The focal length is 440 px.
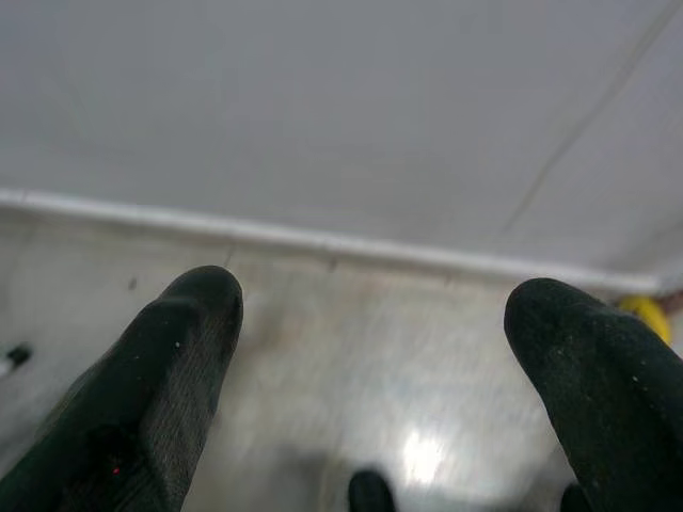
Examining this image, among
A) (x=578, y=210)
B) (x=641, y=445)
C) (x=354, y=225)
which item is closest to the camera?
(x=641, y=445)

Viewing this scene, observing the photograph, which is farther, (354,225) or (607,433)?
(354,225)

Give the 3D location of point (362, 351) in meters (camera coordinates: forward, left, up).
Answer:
(0.693, -0.029, -0.151)

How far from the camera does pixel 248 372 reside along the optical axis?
684mm

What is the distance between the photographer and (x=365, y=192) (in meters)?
0.505

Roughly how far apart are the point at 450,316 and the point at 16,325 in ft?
2.577

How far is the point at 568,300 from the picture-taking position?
0.083 metres

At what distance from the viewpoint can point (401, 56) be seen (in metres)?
0.311

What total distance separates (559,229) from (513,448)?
346 millimetres

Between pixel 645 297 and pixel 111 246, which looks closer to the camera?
pixel 645 297

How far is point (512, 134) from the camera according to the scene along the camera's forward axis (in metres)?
0.373

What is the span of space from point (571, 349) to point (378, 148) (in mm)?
364

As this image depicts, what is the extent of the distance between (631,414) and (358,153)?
0.393 m

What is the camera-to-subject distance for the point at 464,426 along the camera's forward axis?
2.158ft

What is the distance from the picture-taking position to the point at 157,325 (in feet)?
0.231

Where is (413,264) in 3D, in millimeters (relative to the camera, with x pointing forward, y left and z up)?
(675, -108, -11)

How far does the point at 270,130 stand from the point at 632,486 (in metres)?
0.407

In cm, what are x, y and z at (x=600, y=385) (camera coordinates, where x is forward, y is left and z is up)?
(7.0, -4.2, -2.1)

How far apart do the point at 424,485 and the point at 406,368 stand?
16.9 centimetres

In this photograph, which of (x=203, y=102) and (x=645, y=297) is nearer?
(x=203, y=102)

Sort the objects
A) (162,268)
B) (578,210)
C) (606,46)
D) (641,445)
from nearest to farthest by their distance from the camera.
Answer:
(641,445) < (606,46) < (578,210) < (162,268)

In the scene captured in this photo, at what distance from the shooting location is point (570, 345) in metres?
0.078

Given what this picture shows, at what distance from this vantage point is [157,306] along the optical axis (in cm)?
7.6
